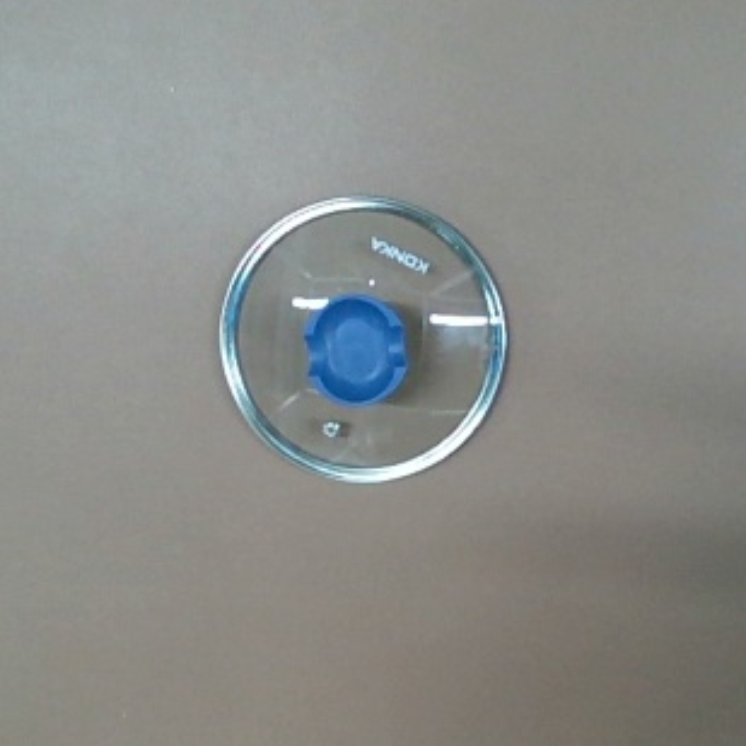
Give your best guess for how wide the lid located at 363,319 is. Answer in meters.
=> 0.173 m
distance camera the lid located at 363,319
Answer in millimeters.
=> 511 mm
